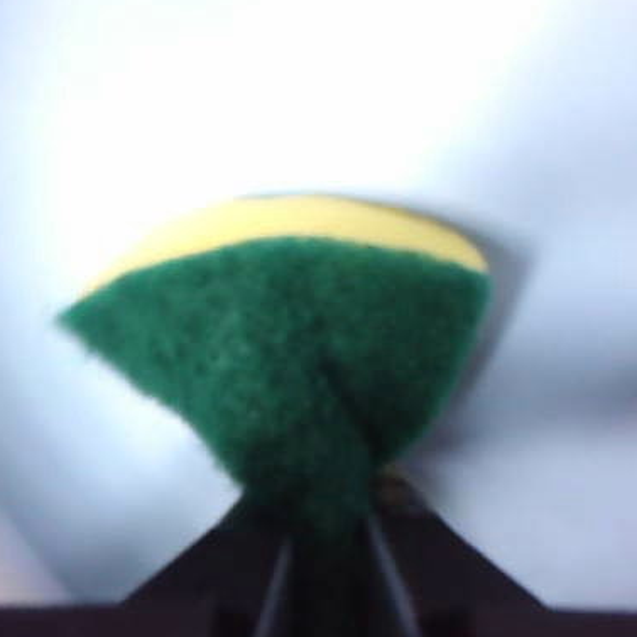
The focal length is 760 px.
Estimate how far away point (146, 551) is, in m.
0.16
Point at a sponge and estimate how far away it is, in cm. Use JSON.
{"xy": [301, 323], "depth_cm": 11.7}
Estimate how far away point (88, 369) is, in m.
0.15
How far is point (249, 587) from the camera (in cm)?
8.3
